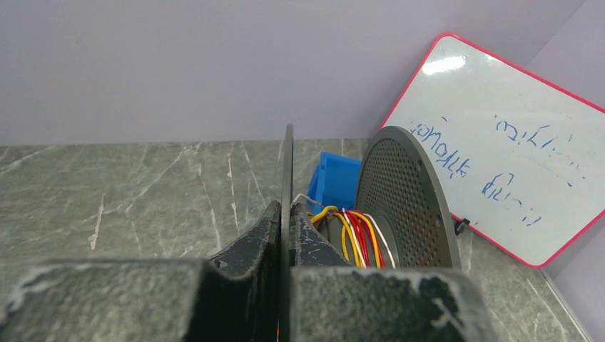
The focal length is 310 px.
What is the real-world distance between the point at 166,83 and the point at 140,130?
124mm

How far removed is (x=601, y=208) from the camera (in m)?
0.539

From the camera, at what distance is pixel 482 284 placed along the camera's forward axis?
23.11 inches

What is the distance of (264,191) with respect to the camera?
2.010 feet

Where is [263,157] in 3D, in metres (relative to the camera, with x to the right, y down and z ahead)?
(-0.082, -0.032, 0.664)

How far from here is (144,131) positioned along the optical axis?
1.980ft

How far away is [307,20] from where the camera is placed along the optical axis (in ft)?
1.669

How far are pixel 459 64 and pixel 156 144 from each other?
619mm

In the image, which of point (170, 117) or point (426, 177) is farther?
point (170, 117)

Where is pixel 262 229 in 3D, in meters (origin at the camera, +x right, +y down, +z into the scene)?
(-0.013, 0.020, 0.106)

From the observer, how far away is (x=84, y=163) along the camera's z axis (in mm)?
565

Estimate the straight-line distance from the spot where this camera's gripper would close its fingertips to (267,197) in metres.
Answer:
0.462

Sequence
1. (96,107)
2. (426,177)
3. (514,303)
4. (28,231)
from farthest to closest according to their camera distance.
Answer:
(514,303)
(96,107)
(28,231)
(426,177)

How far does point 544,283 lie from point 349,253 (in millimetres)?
686

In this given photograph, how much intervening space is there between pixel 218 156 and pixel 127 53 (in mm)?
245

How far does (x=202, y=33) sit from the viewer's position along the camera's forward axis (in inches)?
19.15

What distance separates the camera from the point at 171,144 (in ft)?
2.076

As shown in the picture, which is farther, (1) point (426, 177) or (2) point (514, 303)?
(2) point (514, 303)

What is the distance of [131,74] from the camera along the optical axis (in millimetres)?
511

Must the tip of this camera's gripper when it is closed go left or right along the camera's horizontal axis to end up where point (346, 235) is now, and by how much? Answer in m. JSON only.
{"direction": "right", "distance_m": 0.030}

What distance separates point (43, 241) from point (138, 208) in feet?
0.452

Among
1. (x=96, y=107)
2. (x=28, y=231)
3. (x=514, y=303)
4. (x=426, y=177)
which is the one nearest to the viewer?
(x=426, y=177)

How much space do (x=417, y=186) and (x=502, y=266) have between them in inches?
24.72

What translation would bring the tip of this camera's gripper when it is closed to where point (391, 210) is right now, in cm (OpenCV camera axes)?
(5.6, 0.4, 2.3)

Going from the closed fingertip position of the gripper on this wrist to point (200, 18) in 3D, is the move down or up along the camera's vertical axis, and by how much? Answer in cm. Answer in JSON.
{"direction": "up", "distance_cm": 25.4}

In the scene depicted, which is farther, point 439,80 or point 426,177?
point 439,80

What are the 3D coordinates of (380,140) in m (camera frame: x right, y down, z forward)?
(0.050, -0.020, 0.194)
